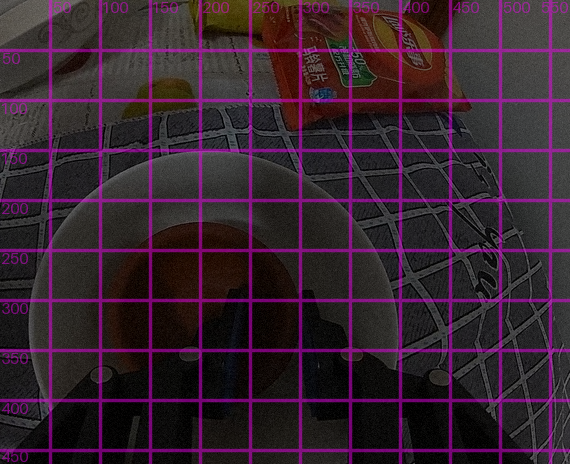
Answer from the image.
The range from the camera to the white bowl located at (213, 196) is 11.4 cm.
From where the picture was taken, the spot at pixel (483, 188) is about 21.7 cm away.
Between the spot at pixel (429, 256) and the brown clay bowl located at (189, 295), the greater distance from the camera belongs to the spot at pixel (429, 256).
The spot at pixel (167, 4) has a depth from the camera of 26.2 cm.
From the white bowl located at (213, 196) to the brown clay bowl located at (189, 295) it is 4.1 cm.
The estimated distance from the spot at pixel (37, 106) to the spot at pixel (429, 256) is 31.0 cm.
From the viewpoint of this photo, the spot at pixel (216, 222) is 11.3 cm away.
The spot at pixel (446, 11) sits 31.5 cm from the camera.
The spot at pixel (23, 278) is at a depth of 11.3 cm.
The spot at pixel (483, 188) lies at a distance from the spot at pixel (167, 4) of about 40.8 cm.
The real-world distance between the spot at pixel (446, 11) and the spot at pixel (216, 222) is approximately 49.5 cm.
